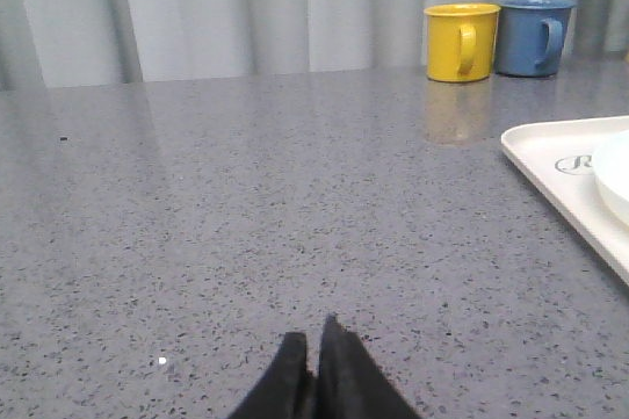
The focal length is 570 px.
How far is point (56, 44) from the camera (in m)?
0.654
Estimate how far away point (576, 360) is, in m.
0.212
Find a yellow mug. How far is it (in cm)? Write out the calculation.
Pixel: (460, 27)
Edge pixels: (428, 42), (493, 42)
Size in the image = 493 - 428 = 65 px
Real size ~ 6.5 cm
Distance = focal length * real size / size in the image = 570 * 6.5 / 65 = 57.0 cm
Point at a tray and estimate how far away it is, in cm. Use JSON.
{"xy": [552, 151], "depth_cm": 39.9}
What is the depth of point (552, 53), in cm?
57.7
